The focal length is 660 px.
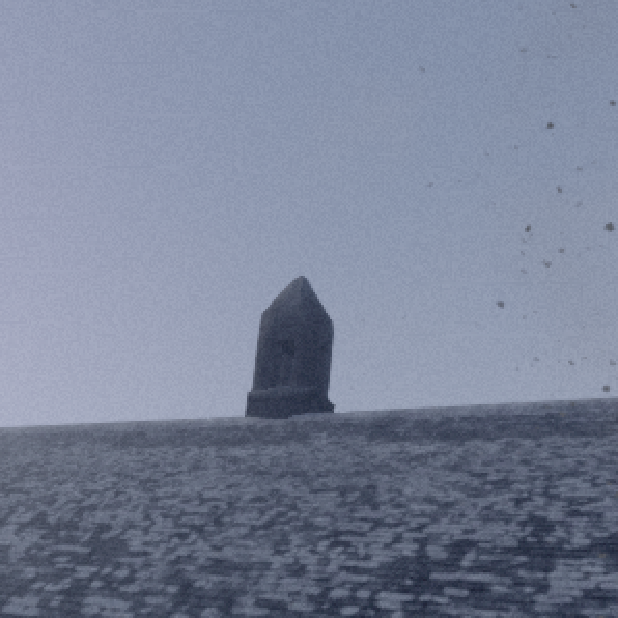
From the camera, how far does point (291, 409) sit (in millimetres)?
16279

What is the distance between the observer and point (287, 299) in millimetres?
18158

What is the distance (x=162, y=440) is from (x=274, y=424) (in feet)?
10.4

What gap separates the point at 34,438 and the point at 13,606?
9501 millimetres

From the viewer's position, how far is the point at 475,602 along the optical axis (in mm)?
8356

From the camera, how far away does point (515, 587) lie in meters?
8.52

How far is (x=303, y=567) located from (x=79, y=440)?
10.4 m

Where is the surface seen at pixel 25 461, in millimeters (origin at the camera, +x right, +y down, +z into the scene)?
(-7799, 4216, 17120)

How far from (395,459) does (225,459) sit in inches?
159

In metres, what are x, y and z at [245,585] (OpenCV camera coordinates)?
(-0.98, 4.34, 9.68)

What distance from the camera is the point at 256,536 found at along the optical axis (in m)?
11.2

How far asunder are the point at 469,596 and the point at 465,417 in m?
6.09

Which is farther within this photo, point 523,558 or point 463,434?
point 463,434

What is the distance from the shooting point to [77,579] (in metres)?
10.6

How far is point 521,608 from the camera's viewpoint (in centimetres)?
809

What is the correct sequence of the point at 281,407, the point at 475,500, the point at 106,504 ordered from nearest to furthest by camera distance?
1. the point at 475,500
2. the point at 106,504
3. the point at 281,407

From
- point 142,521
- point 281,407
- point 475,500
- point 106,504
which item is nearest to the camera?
point 475,500

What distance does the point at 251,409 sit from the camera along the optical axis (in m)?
16.8

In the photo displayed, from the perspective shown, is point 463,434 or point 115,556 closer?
point 115,556

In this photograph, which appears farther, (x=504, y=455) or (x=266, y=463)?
(x=266, y=463)

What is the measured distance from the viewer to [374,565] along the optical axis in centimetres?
964

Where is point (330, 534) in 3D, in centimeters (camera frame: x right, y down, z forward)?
(36, 385, 1080)

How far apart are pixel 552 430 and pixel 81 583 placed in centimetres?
932
